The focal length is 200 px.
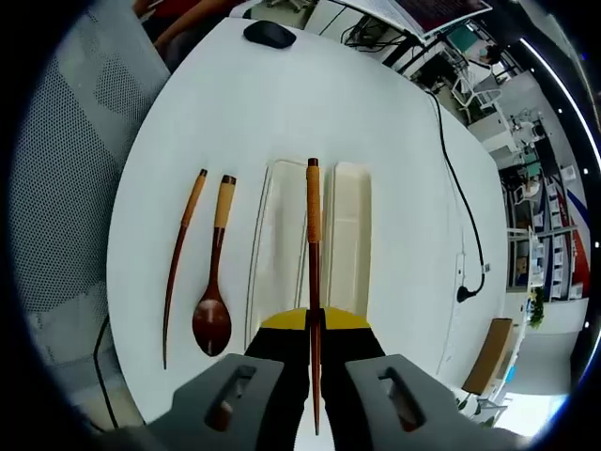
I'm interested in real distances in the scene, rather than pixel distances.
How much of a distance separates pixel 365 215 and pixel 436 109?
0.468m

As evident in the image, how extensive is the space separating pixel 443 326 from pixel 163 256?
18.87 inches

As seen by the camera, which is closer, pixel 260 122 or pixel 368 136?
pixel 260 122

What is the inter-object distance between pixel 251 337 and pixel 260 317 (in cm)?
2.7

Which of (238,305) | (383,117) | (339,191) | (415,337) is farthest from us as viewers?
(383,117)

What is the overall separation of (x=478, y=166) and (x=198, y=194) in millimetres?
766

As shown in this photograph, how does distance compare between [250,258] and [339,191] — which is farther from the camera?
[339,191]

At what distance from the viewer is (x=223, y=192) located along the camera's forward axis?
18.8 cm

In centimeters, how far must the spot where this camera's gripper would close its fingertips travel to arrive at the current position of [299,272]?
8.4

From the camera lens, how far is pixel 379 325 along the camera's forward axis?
0.239 m

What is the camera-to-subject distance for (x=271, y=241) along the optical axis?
20.3 cm

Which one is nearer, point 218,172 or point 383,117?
point 218,172

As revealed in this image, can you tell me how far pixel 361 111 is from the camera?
28.8 centimetres

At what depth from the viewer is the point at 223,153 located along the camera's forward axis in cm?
19.9

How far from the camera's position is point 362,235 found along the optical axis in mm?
224

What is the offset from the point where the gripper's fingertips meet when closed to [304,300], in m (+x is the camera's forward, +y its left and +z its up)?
(0.078, 0.018, -0.033)

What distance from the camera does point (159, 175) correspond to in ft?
0.548

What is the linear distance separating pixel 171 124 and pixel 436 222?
44.3cm

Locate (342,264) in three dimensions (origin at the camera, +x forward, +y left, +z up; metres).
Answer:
(0.216, -0.035, -0.050)

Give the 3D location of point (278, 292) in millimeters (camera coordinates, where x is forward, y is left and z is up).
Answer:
(197, 34, -77)

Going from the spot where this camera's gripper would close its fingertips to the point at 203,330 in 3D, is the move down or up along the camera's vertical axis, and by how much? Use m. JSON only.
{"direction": "down", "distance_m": 0.051}

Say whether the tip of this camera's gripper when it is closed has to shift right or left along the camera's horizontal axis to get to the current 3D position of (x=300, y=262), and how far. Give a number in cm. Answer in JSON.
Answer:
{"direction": "left", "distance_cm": 2.3}

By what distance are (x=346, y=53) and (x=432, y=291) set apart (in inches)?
20.25

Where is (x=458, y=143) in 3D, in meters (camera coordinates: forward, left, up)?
(0.435, -0.436, 0.226)

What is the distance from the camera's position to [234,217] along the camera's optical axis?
0.194 metres

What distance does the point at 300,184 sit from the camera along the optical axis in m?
0.225

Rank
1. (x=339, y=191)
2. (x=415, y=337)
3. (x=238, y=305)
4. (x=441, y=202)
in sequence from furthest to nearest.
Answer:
(x=441, y=202) → (x=415, y=337) → (x=339, y=191) → (x=238, y=305)
